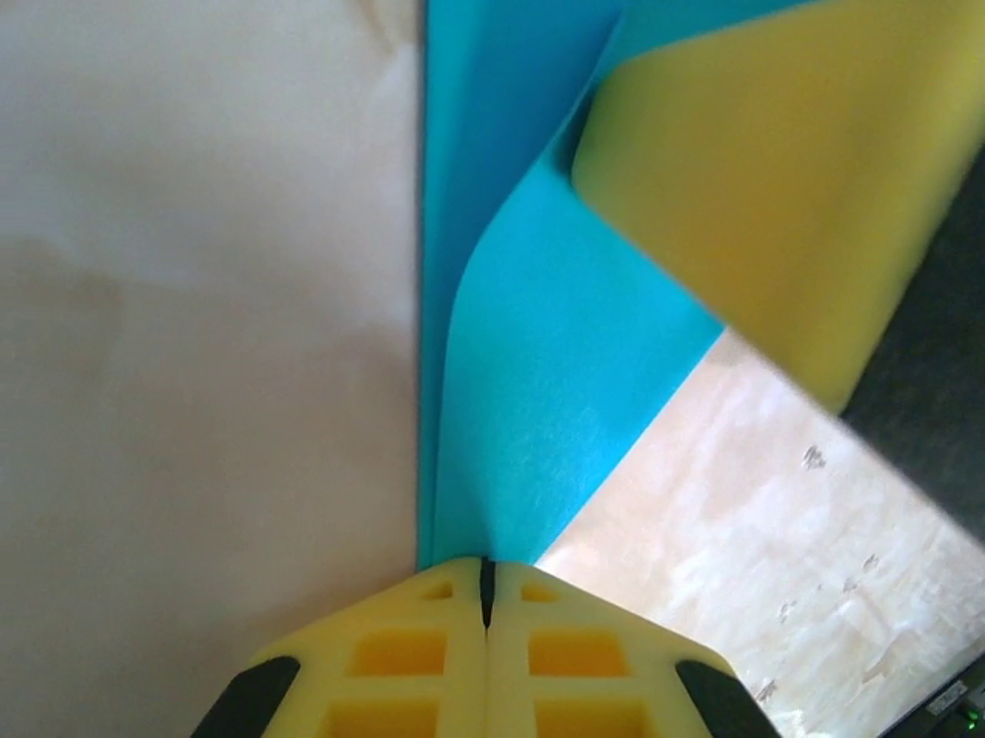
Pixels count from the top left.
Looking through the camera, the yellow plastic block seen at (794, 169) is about 0.050 m away.
